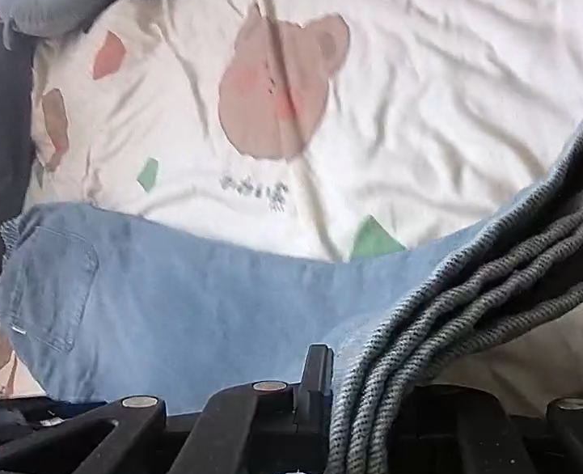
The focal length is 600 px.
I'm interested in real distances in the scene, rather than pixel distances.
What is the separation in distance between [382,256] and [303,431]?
0.37 m

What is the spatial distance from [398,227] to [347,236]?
0.166ft

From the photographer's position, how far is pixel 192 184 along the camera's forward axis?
67.7cm

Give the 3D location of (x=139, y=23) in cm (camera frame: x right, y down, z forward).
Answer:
(-23.7, -32.1, 84.8)

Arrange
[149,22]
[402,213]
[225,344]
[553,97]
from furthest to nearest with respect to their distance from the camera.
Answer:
[149,22] > [225,344] > [402,213] > [553,97]

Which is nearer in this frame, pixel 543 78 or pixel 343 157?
pixel 543 78

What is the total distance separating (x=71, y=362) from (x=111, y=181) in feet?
0.86

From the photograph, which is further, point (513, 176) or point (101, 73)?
point (101, 73)

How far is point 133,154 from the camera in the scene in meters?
0.80

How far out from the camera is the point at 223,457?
75 millimetres

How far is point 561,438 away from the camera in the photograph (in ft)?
0.25

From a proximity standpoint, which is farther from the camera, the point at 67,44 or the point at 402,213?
the point at 67,44

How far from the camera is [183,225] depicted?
661 millimetres

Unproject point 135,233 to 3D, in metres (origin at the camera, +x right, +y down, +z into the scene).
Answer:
(-0.189, -0.003, 0.705)

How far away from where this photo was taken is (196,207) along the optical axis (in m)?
0.66

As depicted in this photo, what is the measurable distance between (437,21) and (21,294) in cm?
66.9

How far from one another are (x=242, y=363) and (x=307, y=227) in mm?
133

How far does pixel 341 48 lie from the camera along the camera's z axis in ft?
1.84

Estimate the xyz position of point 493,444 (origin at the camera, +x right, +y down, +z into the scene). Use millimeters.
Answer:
(27, 29, 75)

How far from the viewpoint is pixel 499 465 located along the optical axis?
69 mm

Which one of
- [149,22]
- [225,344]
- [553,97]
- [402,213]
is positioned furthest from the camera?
[149,22]

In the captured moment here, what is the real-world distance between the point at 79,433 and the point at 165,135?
70.4 centimetres

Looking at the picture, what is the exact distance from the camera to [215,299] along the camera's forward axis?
0.57 metres
